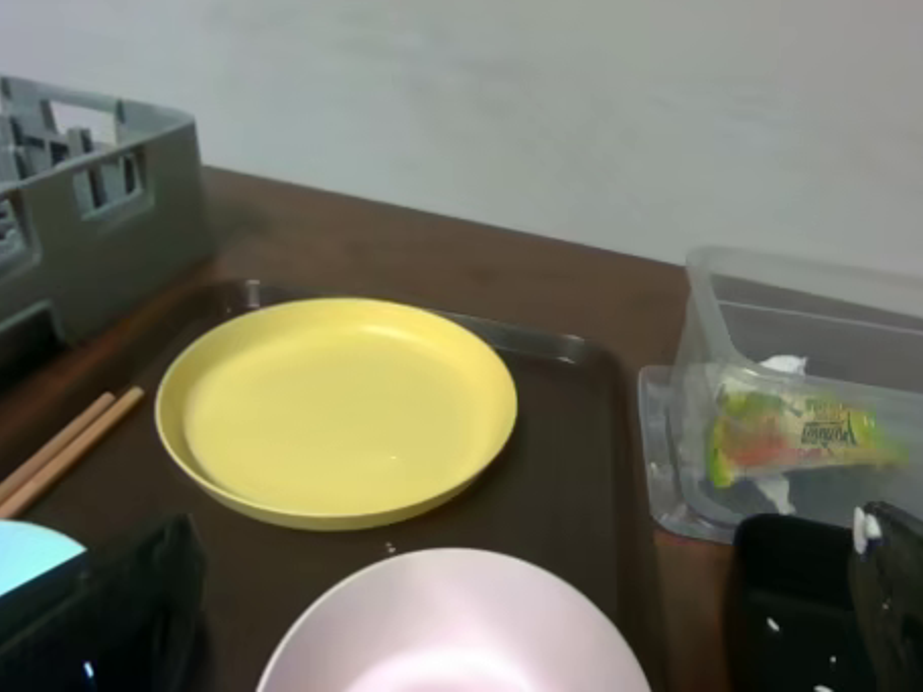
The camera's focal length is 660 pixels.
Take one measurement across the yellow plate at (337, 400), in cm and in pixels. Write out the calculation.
True span ~ 17.9 cm
Edge pixels: (157, 413), (514, 413)
Apparent span = 514 - 157 = 357 px
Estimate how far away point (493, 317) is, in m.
0.48
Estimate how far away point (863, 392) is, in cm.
30.0
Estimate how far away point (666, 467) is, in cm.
35.9
